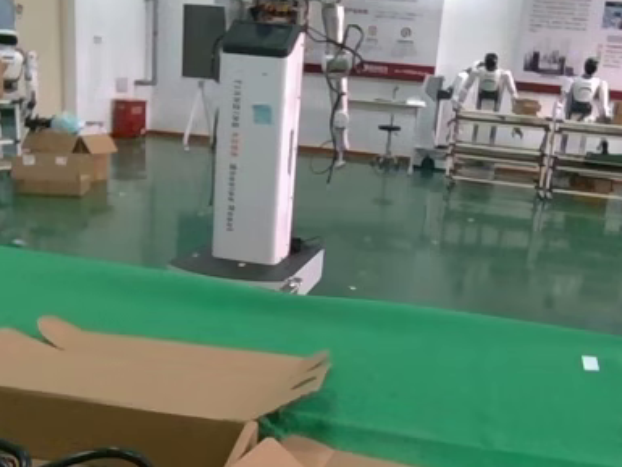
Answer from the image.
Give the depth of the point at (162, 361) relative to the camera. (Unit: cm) 60.8 cm
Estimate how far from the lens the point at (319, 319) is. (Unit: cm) 75.6 cm
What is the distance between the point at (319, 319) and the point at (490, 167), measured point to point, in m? 5.892 m
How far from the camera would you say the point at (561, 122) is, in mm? 5904 mm
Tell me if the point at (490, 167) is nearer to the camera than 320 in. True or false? True
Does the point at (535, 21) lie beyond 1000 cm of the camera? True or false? False
